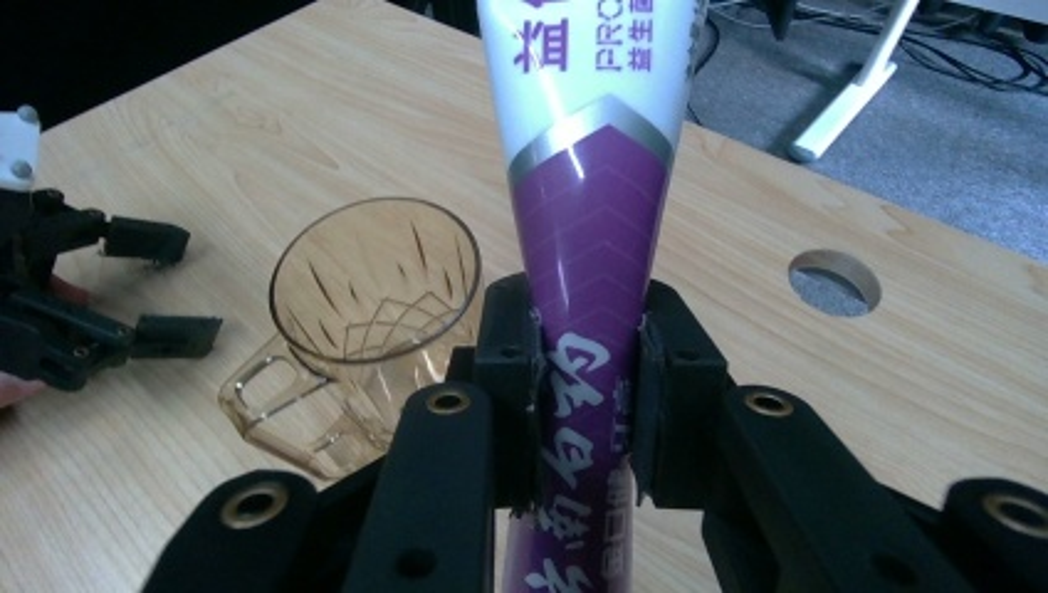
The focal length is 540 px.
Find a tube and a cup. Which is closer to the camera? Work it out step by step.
Tube: pixel (591, 58), depth ≈ 7.7 cm
Cup: pixel (376, 290), depth ≈ 25.7 cm
Depths: 7.7 < 25.7
Closer: tube
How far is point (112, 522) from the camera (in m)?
0.244
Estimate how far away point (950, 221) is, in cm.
111.4
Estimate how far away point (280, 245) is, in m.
0.351
